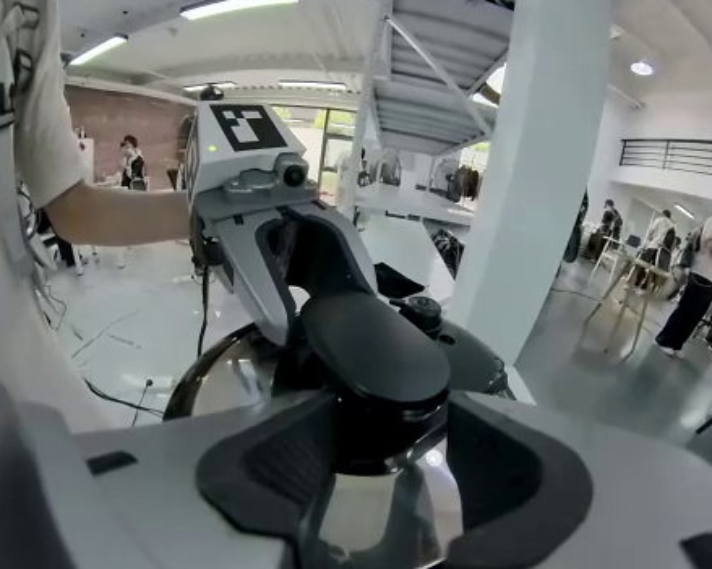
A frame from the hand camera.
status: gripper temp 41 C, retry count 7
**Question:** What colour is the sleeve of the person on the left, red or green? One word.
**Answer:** White

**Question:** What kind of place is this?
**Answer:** It's a large indoor workspace with white walls, a shiny floor and people working in the background.

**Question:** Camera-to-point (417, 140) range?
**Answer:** 162.5 cm

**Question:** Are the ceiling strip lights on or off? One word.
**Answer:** On

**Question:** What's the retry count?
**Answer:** The retry count is 7.

